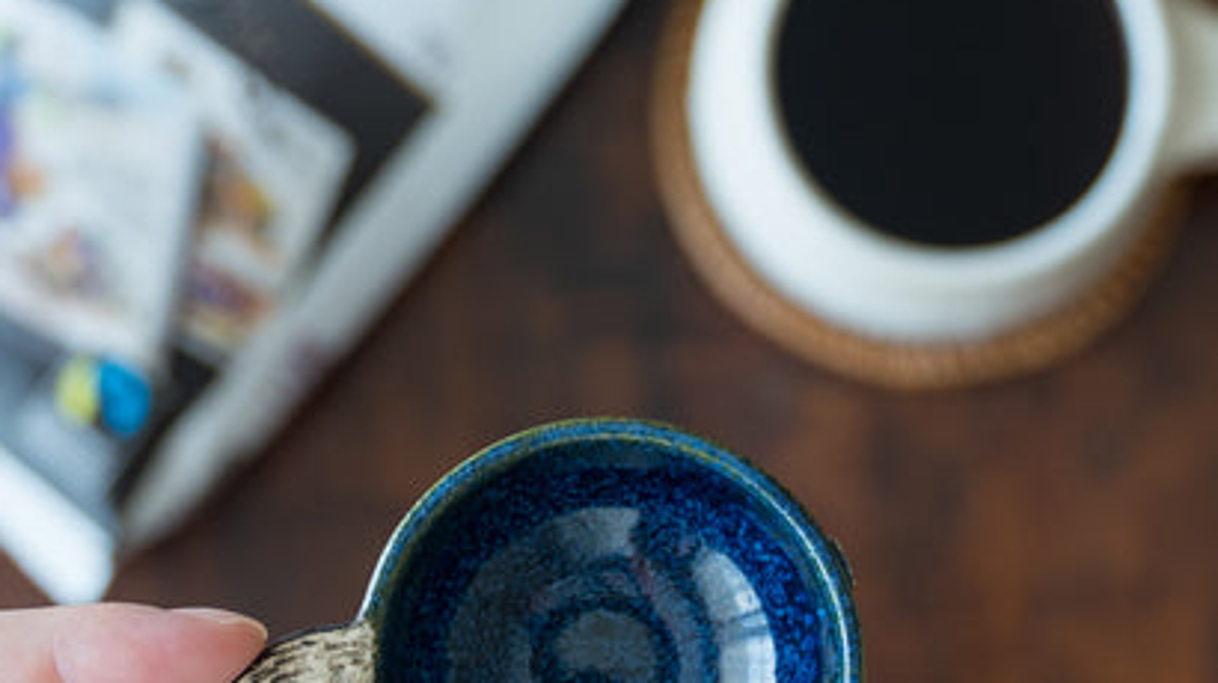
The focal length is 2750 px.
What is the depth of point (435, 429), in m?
0.578
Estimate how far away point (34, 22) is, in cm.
58.0
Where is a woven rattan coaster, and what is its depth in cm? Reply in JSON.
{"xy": [818, 331], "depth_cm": 56.7}
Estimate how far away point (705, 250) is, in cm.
57.5
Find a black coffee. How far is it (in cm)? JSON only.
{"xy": [952, 72], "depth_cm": 54.0}
